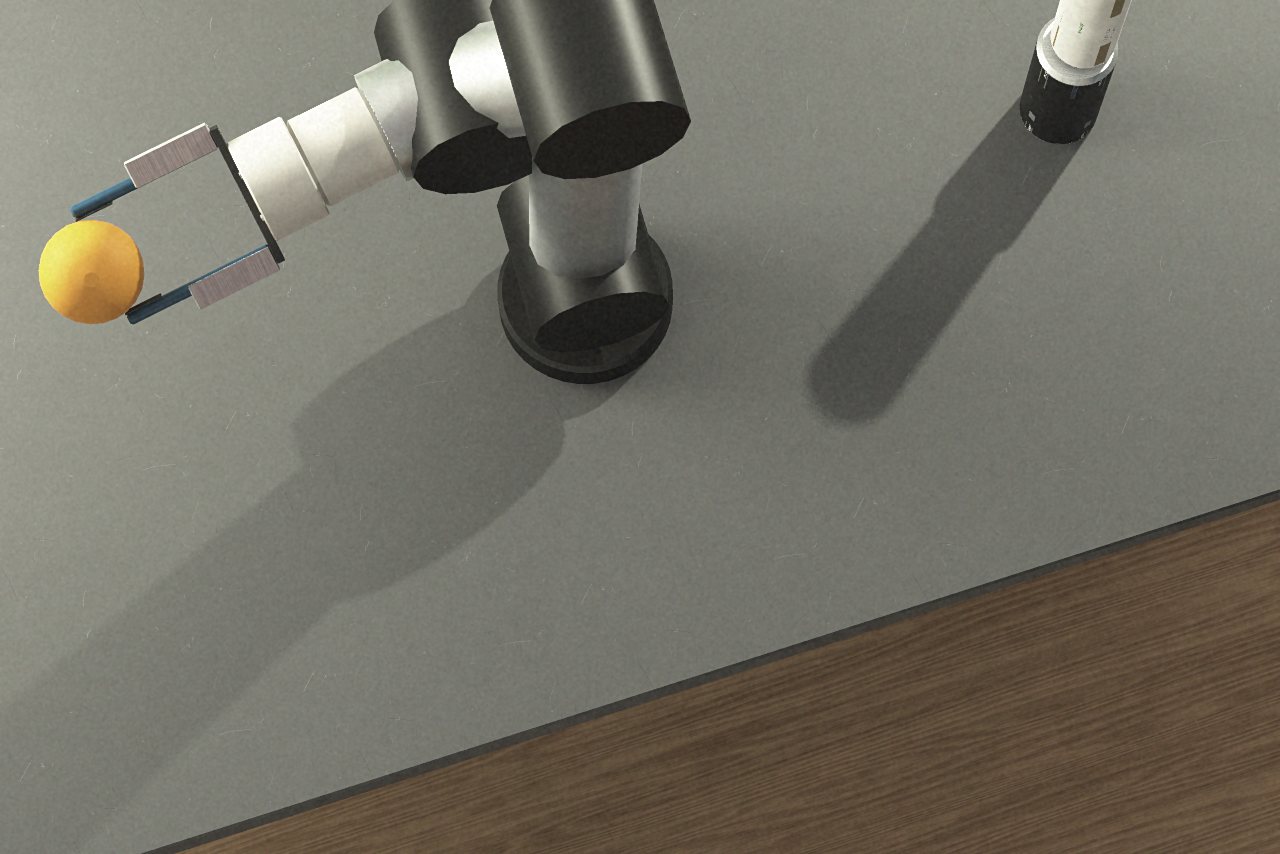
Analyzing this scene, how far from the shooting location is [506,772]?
311.1 cm

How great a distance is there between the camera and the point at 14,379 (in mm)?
2308

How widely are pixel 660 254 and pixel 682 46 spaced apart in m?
0.210

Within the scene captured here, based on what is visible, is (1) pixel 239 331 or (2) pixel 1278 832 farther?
(2) pixel 1278 832

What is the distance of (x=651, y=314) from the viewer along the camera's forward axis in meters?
2.219

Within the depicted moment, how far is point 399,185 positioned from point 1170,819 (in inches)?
49.05

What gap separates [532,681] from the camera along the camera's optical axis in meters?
2.223

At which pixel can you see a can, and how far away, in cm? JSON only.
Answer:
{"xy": [1062, 94], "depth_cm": 227.6}

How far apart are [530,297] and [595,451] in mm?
161

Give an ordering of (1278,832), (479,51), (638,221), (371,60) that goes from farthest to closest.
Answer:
(1278,832), (371,60), (638,221), (479,51)

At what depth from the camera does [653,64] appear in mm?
1863

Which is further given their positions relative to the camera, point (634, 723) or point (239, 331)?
point (634, 723)

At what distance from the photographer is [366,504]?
2.271 m

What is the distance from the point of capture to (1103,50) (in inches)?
87.65

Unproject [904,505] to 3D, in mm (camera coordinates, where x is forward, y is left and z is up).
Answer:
(2268, -214, -63)

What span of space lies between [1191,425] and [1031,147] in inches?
10.84

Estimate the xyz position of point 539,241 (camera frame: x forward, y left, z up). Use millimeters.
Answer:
(2135, 76, 141)

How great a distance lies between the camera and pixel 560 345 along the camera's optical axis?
2228 mm
